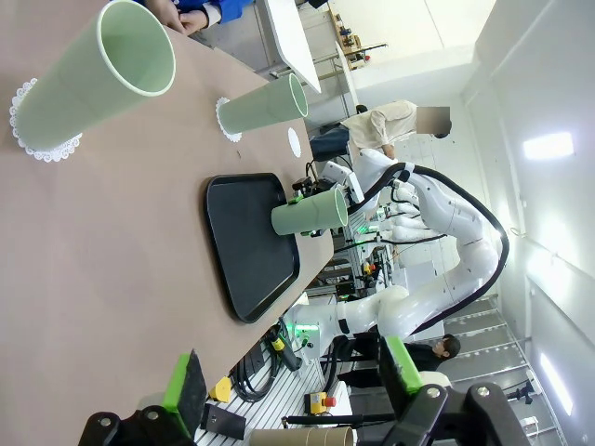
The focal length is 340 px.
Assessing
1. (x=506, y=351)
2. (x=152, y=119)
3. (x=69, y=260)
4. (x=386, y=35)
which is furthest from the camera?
(x=386, y=35)

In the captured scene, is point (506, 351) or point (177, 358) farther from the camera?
point (506, 351)

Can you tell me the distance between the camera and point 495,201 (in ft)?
12.754

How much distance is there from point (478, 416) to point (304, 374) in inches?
44.48

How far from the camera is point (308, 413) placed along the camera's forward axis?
1.053 metres

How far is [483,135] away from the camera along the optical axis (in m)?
3.867

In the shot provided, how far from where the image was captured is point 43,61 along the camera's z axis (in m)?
0.256

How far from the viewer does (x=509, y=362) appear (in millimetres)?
2993

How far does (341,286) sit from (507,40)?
287.3 cm

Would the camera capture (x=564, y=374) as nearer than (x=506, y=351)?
Yes

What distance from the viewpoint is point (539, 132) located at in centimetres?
236.4

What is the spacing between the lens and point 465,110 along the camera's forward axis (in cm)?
421.2

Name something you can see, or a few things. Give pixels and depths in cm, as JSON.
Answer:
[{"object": "bare coaster", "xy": [295, 141], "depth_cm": 105.3}]

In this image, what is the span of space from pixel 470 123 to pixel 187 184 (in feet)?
15.809

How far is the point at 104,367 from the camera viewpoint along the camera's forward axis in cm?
28.9

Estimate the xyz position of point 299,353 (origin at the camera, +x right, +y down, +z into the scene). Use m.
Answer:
(0.022, 0.400, 1.035)

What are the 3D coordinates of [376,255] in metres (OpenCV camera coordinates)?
(0.697, 0.217, 2.763)

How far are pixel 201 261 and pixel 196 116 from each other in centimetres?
24.9
